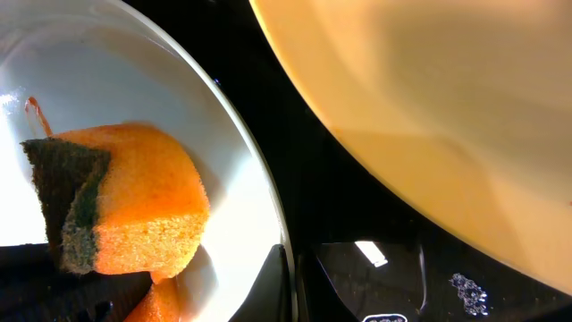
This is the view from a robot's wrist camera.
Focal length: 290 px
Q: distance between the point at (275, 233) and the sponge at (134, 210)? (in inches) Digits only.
1.9

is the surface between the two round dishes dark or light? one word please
dark

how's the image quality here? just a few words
a bit soft, with bright glare spots

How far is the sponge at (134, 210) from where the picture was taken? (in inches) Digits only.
3.1

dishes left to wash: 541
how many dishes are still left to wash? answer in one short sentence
there are 541 dishes left to wash.

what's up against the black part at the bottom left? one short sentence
it's an orange sponge with a dark green scrubby side.

